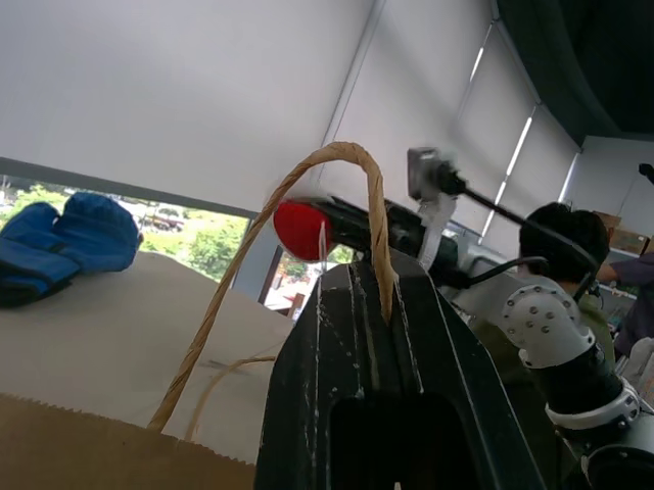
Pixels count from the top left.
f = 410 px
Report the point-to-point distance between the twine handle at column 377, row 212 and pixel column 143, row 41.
I'd say 38.7 inches.
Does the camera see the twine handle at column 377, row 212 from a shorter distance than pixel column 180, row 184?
Yes.
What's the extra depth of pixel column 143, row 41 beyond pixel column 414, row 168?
My estimate is 22.3 inches.
